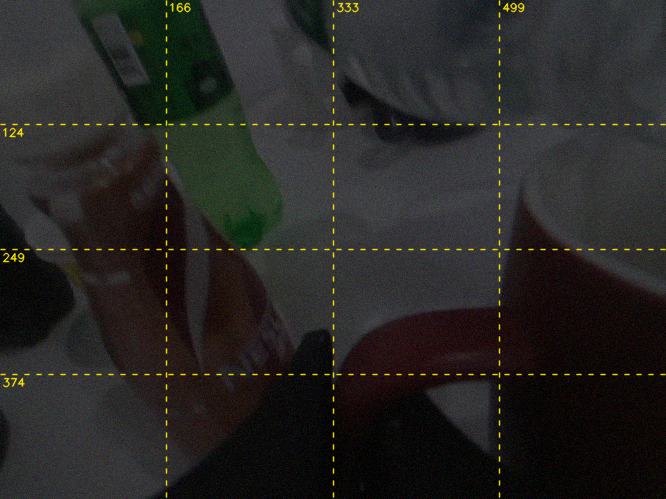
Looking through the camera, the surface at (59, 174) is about 133 mm away.
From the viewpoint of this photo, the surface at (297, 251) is 314 mm away.
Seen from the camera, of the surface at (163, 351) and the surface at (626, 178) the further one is the surface at (163, 351).
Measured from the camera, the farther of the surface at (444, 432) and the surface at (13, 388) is the surface at (13, 388).
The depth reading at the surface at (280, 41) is 412 mm.
